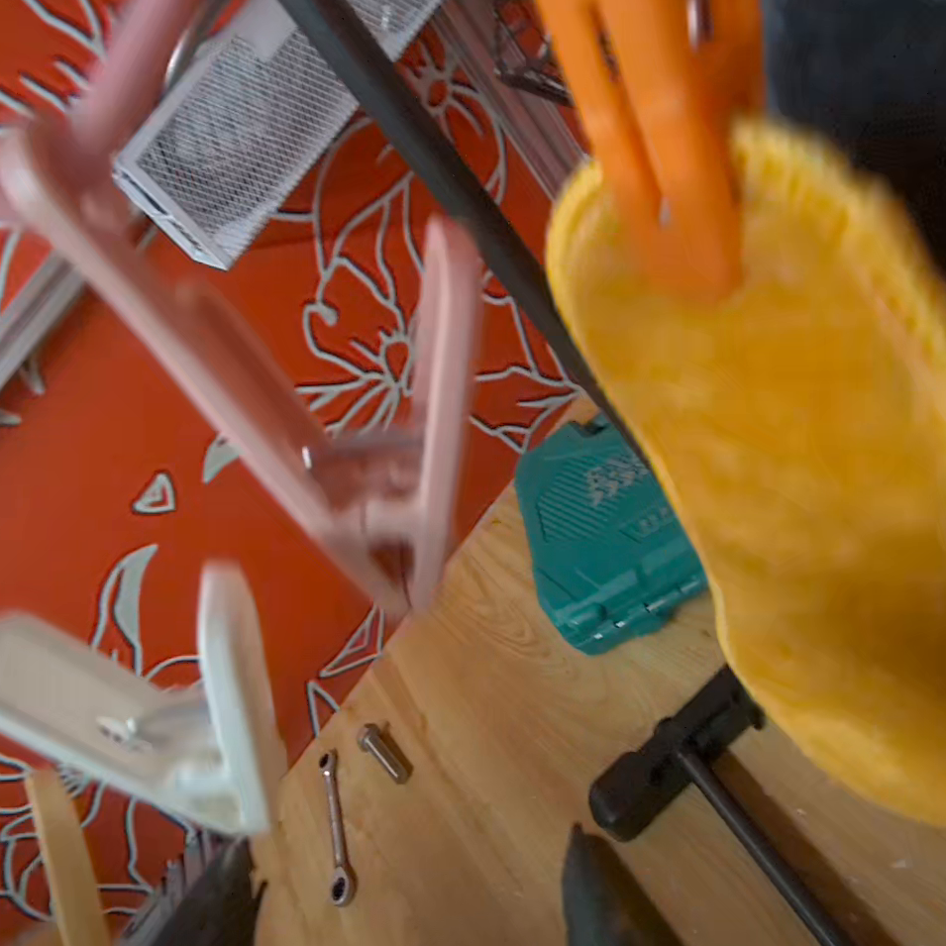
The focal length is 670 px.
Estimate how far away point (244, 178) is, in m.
0.429
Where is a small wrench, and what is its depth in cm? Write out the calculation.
Position in the image: (340, 850)
Endpoints: (332, 750), (344, 906)
Size in pixels = √((344 − 332)² + (906 − 750)²) = 156 px
True size ≈ 13.0 cm
Distance = focal length × true size / size in pixels = 670 × 13.0 / 156 = 55.8 cm
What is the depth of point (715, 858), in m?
0.367
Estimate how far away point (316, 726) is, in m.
0.753
